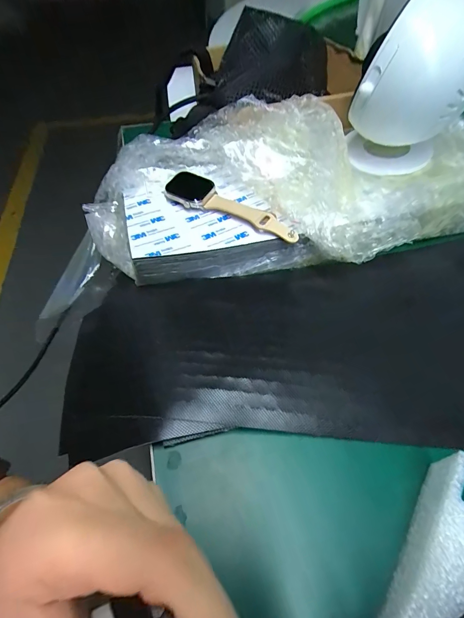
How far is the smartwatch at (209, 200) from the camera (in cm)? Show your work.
Endpoints: (165, 187), (298, 235)
True span ≈ 12.5 cm
Span in the image = √((298 − 165)² + (235 − 187)²) = 141 px
Focal length ≈ 330 px
Depth = focal length × true span / span in the image = 330 × 12.5 / 141 = 29.3 cm
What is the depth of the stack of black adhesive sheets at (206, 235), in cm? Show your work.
Endpoints: (133, 265), (290, 246)
True span ≈ 14.7 cm
Span in the image = √((290 − 133)² + (265 − 246)²) = 158 px
Depth = focal length × true span / span in the image = 330 × 14.7 / 158 = 30.7 cm
